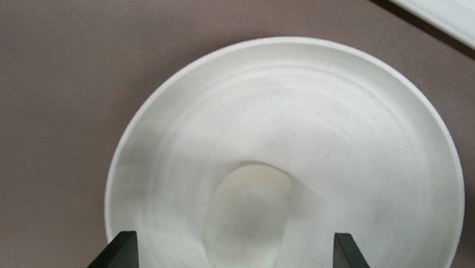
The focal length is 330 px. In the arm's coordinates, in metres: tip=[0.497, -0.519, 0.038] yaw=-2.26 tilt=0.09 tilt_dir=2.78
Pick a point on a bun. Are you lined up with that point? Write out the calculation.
Bun: at (247, 224)
Going straight down, the gripper lands at: (236, 229)
Offset right in the image ≈ 0.006 m
Offset up in the image ≈ 0.002 m
Image right, in the arm's axes = (cos(yaw), sin(yaw)) = (cos(-2.26), sin(-2.26)) = (-0.636, -0.772)
Image up, in the arm's axes = (-sin(yaw), cos(yaw)) = (0.772, -0.636)
Move = offset right × image right + offset up × image up = 0.006 × (-0.636, -0.772) + 0.002 × (0.772, -0.636) = (-0.002, -0.006) m
Goal = tip + move = (0.497, -0.519) + (-0.002, -0.006) = (0.495, -0.525) m
Length of the move = √((-0.002)² + (-0.006)²) = 0.006 m
Lined up (within 0.02 m)? 0.006 < 0.02, so yes
